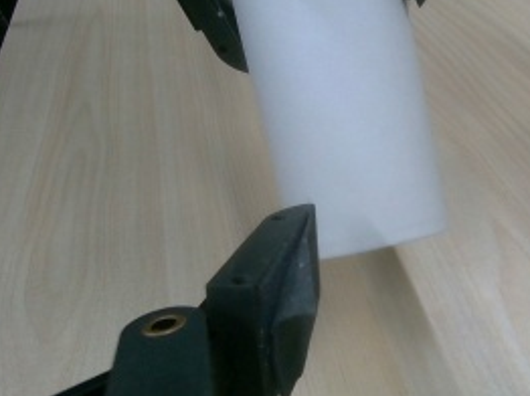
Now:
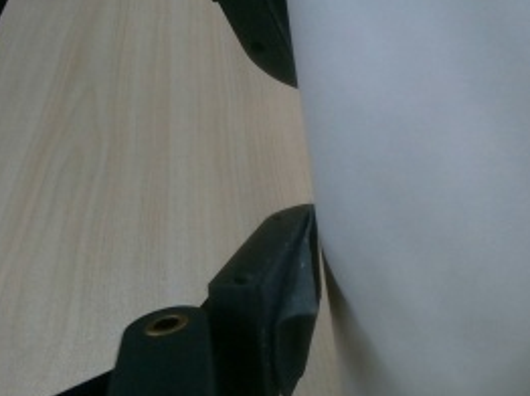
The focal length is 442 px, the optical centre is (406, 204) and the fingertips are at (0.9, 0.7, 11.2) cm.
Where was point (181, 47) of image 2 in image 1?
[161, 66]
